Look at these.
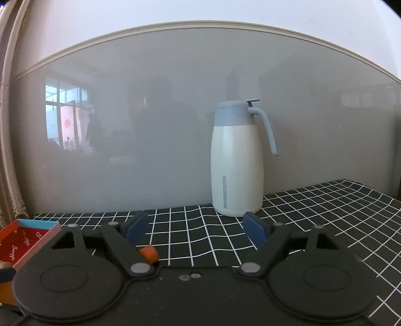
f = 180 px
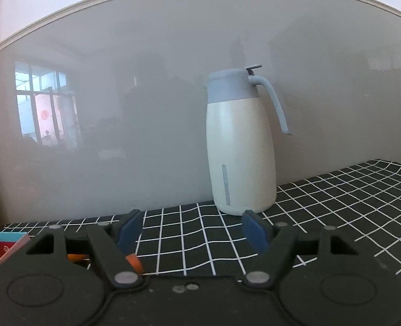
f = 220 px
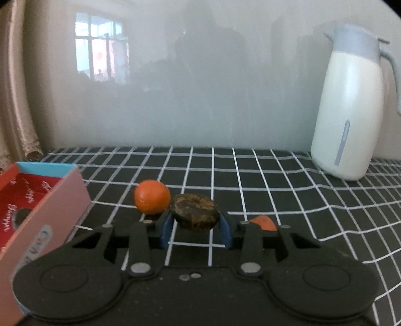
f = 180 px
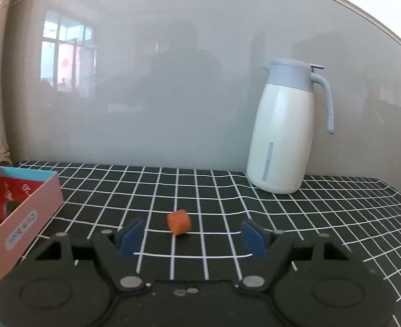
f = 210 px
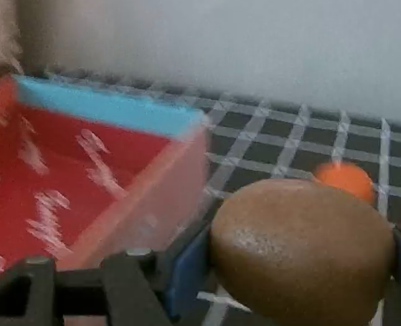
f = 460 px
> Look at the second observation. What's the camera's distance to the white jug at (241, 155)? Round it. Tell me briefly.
I'd say 15 inches.
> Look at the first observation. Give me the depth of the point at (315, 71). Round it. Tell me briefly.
19 inches, roughly.
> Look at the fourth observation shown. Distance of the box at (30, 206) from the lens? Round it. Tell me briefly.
8 inches.
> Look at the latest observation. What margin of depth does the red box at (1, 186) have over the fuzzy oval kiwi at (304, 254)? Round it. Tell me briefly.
My estimate is 8 inches.
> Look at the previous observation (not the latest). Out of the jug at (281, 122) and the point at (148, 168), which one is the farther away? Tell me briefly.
I'd go with the point at (148, 168).
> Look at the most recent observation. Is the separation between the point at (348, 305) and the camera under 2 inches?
no
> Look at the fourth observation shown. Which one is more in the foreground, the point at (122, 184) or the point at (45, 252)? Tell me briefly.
The point at (45, 252).
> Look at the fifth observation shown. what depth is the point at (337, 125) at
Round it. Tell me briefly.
Roughly 16 inches from the viewpoint.
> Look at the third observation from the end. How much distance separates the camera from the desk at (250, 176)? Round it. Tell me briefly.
About 11 inches from the camera.
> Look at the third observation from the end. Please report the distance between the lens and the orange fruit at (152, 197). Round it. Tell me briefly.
Its depth is about 8 inches.
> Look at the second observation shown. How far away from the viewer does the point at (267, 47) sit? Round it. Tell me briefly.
The camera is 18 inches from the point at (267, 47).
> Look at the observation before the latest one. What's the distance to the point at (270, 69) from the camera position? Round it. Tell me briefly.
About 15 inches from the camera.
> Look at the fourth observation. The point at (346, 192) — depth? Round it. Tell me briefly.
About 17 inches.
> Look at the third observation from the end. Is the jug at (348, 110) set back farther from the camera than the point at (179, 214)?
yes
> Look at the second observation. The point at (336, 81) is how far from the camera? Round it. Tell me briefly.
Close to 19 inches.
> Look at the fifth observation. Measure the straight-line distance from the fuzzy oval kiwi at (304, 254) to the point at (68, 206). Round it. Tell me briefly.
They're about 8 inches apart.
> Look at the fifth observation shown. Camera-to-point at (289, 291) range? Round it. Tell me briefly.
Estimated at 4 inches.
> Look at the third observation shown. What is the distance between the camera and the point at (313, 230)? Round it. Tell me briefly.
Roughly 7 inches.
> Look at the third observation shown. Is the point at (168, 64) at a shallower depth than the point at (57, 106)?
yes
